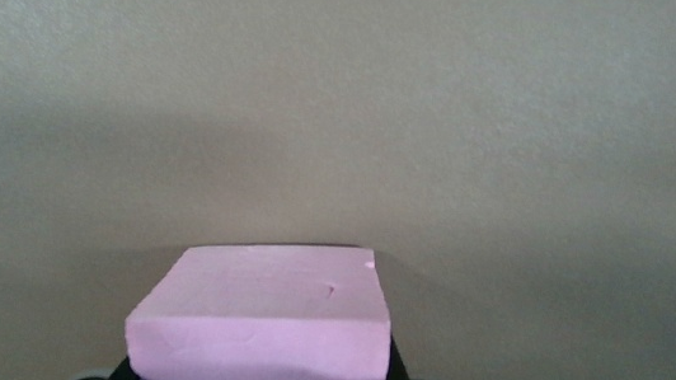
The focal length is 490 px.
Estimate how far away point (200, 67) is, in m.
0.167
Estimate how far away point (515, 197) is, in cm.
17.0
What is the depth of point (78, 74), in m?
0.167
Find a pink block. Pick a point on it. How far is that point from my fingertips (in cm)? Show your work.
Where the fingertips would meet: at (271, 358), depth ≈ 16.4 cm
Pink block: at (257, 343), depth ≈ 11.4 cm
Ahead = object depth − fingertip depth = 11.4 − 16.4 = -5.0 cm
Right of the fingertips ≈ 0.0 cm
Down from the fingertips ≈ -2.2 cm
Straight-line distance = √(ahead² + right² + down²) = √((-5.0)² + 0.0² + (-2.2)²) = 5.5 cm
